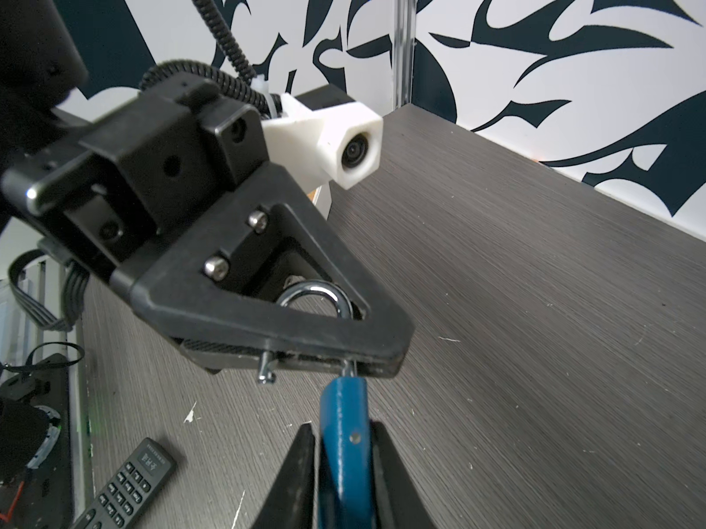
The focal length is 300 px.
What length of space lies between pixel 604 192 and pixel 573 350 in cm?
30.2

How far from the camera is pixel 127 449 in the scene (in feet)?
0.970

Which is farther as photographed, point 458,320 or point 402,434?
point 458,320

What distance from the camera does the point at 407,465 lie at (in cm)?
26.6

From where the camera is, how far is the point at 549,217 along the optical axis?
0.431 m

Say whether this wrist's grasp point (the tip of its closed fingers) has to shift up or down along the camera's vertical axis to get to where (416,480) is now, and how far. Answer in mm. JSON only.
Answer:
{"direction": "down", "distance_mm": 126}

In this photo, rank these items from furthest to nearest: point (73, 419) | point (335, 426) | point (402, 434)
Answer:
point (73, 419)
point (402, 434)
point (335, 426)

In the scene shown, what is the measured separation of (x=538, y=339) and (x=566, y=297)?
2.68 inches

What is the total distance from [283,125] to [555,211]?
441 mm

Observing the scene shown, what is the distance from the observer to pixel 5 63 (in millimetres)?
93

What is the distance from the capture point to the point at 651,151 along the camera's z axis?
0.420 meters

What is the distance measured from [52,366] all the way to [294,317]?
0.444 metres

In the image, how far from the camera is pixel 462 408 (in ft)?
0.956

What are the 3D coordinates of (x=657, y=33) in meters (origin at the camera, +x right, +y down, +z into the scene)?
(0.361, -0.257, 0.370)

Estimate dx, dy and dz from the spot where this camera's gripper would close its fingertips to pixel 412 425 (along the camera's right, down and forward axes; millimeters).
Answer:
(61, 94, 192)

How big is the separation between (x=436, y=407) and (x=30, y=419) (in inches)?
15.95

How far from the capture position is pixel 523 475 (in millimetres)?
256

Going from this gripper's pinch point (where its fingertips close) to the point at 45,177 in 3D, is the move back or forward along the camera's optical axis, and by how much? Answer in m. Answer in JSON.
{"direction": "back", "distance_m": 0.025}

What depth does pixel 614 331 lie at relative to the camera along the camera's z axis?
12.77 inches

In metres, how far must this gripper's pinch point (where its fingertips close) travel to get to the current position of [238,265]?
0.062

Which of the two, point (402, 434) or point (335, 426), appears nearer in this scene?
point (335, 426)

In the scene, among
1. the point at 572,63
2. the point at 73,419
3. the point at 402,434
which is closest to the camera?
the point at 402,434

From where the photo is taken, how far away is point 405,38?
2.087 feet

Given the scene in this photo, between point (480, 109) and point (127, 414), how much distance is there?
718 millimetres

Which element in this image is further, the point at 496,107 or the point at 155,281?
the point at 496,107

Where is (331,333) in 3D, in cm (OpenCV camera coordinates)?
(-0.7, 2.0, 9.0)

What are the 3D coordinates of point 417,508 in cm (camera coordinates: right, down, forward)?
(1.3, 4.7, 6.1)
